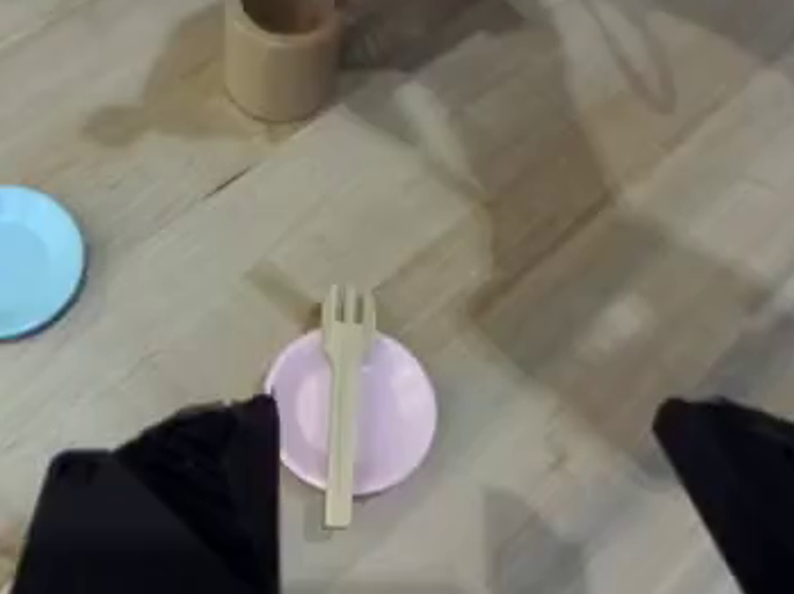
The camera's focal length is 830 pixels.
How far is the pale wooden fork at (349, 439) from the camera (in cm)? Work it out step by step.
True size ≈ 11.2 cm
Opposite edges: (349, 287), (349, 524)
Size in pixels = 524 - 287 = 237 px
Depth = focal length · true size / size in pixels = 830 · 11.2 / 237 = 39.2 cm
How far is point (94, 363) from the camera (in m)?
0.38
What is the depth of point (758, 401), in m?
0.40
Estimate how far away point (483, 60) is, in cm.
46.2
